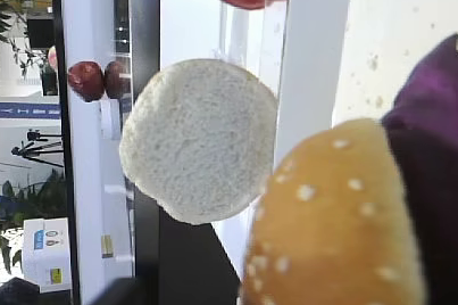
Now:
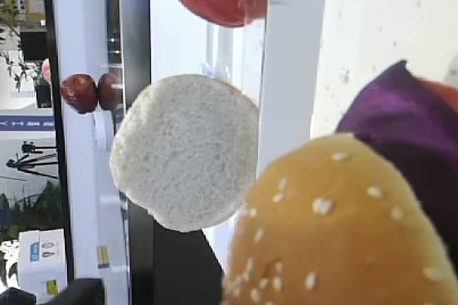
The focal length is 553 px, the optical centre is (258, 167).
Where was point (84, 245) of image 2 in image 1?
[88, 234]
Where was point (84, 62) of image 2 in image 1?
[91, 50]
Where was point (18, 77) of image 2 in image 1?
[24, 65]
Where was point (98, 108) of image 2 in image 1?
[104, 97]
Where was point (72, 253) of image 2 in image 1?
[75, 242]
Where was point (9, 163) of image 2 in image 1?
[14, 150]
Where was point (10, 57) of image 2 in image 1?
[17, 44]
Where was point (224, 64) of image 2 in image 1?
[238, 50]
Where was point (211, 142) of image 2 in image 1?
[226, 131]
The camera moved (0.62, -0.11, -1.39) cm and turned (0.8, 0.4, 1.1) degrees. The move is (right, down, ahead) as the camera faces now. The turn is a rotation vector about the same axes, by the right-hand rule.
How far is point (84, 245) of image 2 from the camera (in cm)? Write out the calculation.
Match in image 1: (88, 234)
Lens distortion: small
Corrected for the turn = (88, 234) rotated by (-0.8, -0.4, -1.1) degrees = (85, 245)
Shift in x = 85 - 84 = 1 px, too small to triangulate
Estimated depth: about 166.9 cm
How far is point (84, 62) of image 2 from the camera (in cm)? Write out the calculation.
Match in image 1: (91, 50)
Lens distortion: small
Corrected for the turn = (91, 50) rotated by (-0.8, -0.4, -1.1) degrees = (85, 61)
Shift in x = 85 - 84 = 1 px, too small to triangulate
Estimated depth: about 145.1 cm
